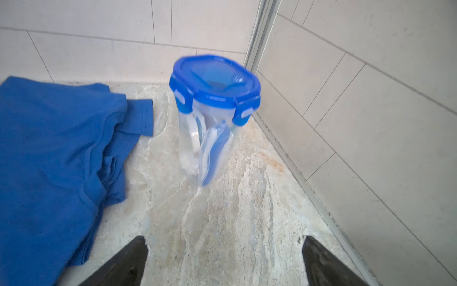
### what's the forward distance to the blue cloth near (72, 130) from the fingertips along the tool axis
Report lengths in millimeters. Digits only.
171

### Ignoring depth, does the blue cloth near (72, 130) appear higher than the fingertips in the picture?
yes

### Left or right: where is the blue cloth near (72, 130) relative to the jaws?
left

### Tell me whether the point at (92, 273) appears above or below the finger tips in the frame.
below

